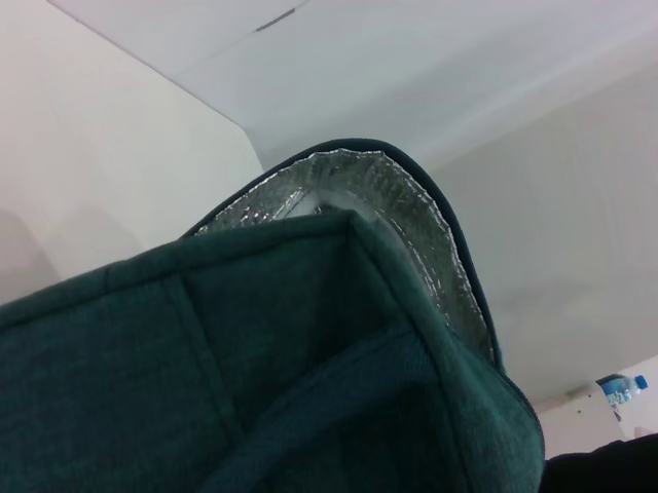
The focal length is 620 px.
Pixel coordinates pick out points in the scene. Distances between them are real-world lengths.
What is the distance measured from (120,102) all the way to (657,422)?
1.848 m

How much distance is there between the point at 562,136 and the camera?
1631 mm

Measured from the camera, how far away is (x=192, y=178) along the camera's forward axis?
596mm

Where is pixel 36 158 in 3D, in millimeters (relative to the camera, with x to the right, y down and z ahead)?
(-166, -53, 366)

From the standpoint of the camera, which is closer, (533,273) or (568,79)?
(568,79)

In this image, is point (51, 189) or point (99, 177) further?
point (99, 177)

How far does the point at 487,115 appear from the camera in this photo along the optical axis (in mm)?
1343

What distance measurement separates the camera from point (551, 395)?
1.700m

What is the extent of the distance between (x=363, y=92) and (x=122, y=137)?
0.492 metres

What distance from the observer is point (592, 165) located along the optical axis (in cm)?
163.1

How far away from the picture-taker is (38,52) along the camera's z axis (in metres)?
0.423

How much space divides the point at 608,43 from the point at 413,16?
635 mm

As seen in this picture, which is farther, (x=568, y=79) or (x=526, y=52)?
(x=568, y=79)

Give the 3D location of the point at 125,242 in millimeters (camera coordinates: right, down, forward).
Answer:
(-132, -5, 420)

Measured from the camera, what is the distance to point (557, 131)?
5.353 feet

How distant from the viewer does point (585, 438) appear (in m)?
1.671

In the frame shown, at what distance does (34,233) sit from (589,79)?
1377mm

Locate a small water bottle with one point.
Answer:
(621, 388)
